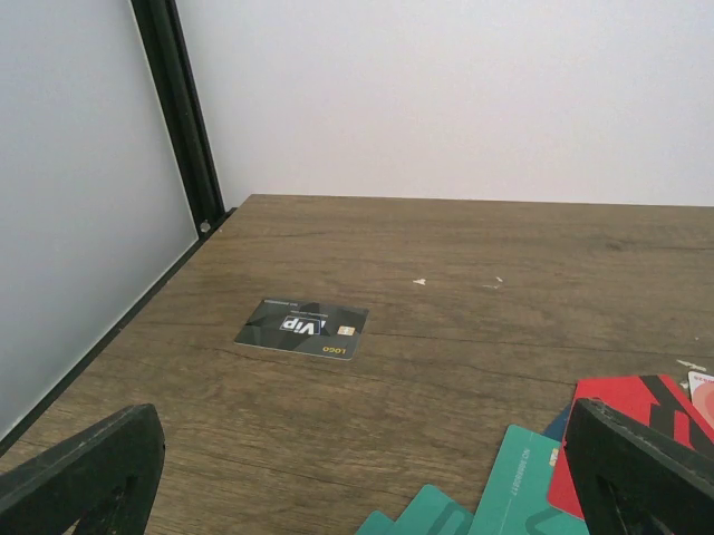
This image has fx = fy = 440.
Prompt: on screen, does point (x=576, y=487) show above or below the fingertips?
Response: Below.

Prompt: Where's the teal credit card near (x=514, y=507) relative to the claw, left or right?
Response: Right.

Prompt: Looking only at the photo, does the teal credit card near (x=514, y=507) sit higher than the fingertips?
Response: No.

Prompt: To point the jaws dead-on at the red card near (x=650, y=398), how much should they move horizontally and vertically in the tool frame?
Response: 162 millimeters to the right, 96 millimeters down.

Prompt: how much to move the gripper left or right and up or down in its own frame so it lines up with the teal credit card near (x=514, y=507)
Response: 69 millimeters to the right, 110 millimeters down.

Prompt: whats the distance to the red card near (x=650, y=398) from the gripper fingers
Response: 223 millimeters.

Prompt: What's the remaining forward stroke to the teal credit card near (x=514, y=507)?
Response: 62 millimeters.

